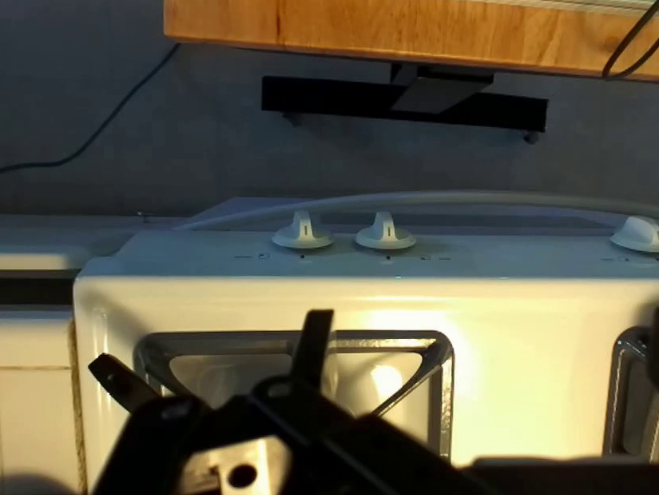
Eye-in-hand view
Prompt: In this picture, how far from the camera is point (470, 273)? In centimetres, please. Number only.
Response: 49.3

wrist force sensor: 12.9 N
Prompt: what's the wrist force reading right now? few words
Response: 12.9 N

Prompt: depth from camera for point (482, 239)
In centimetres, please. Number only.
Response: 57.5

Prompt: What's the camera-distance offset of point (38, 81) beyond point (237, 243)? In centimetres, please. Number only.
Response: 85.1

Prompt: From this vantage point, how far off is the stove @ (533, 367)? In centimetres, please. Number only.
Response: 49.5

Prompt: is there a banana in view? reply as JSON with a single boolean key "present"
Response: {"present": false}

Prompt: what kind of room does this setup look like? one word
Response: kitchen

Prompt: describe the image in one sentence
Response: A wrist camera looks past black gripper parts at a white appliance with white knobs, with a wood-edged surface and a dark cable over a grey floor behind it.

